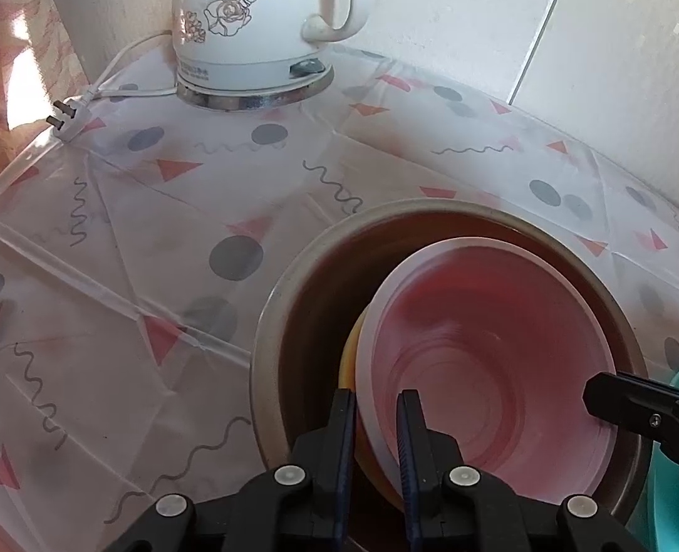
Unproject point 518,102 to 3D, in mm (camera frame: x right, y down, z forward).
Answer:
(197, -201, 370)

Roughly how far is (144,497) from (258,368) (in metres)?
0.089

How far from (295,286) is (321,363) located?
31 millimetres

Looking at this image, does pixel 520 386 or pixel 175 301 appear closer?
pixel 520 386

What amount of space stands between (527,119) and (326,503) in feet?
1.364

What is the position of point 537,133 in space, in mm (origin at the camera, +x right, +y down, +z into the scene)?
(201, -151, 342)

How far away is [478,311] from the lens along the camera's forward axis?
0.174 metres

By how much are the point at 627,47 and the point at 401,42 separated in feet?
0.817

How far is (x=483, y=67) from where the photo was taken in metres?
0.356

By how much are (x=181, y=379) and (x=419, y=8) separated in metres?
0.397

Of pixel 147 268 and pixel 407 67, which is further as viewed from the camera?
pixel 407 67

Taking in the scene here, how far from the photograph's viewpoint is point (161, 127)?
277mm

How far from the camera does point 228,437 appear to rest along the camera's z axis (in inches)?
6.14

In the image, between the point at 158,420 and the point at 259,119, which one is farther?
the point at 259,119

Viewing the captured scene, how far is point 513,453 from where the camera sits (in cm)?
15.1

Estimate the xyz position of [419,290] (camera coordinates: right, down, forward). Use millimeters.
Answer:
(34, 6, 159)

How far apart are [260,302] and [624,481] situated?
0.194m

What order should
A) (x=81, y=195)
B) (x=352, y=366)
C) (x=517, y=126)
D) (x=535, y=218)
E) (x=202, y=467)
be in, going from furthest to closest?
1. (x=517, y=126)
2. (x=535, y=218)
3. (x=81, y=195)
4. (x=202, y=467)
5. (x=352, y=366)

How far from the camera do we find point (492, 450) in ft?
0.510

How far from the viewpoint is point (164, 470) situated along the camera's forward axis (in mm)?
142

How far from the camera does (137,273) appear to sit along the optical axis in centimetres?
19.8

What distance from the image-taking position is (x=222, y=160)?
258mm

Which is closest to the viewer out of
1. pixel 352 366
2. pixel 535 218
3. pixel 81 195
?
pixel 352 366
